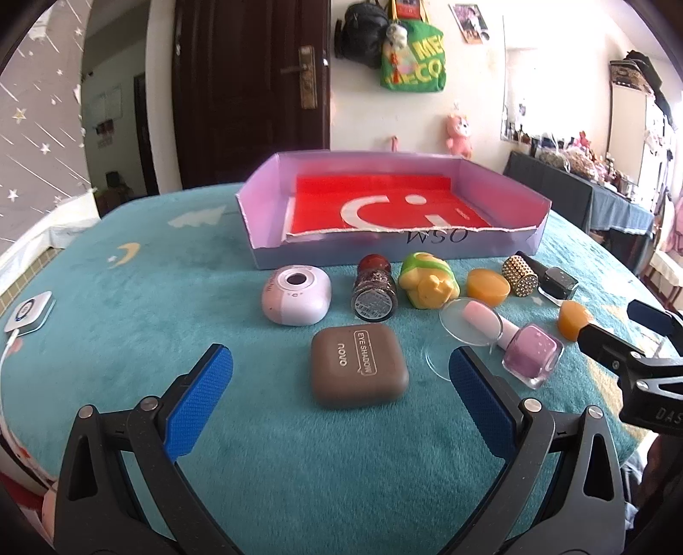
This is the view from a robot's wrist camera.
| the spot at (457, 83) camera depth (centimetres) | 101 |
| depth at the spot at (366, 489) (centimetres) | 8 |
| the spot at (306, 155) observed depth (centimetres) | 36 |
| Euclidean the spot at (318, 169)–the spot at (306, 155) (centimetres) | 3 |
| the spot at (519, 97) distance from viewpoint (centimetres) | 103 |
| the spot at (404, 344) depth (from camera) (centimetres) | 15 |
